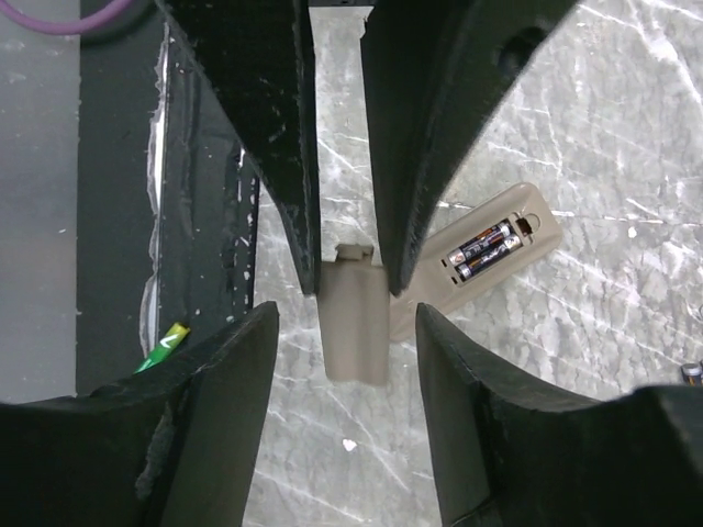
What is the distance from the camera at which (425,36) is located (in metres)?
0.076

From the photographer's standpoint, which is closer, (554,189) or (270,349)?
(270,349)

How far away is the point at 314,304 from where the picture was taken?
296mm

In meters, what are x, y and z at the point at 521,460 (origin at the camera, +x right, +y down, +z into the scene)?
(0.021, 0.026, 0.056)

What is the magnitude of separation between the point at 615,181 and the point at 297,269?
0.861 feet

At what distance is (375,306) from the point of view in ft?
0.444

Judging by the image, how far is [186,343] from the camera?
295 mm

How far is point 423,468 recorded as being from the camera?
0.305 meters

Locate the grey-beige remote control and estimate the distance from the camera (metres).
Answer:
(483, 258), 0.273 metres

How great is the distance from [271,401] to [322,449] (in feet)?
0.163

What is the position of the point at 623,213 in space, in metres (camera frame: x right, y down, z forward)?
(0.179, -0.032, 0.292)

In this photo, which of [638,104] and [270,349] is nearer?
[270,349]

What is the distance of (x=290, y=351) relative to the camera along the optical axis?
298 mm

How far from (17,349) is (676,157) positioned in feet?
1.530

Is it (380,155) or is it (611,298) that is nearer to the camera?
(380,155)

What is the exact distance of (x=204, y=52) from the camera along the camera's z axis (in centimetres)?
6.2

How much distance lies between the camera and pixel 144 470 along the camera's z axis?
0.063 m

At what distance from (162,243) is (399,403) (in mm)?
195
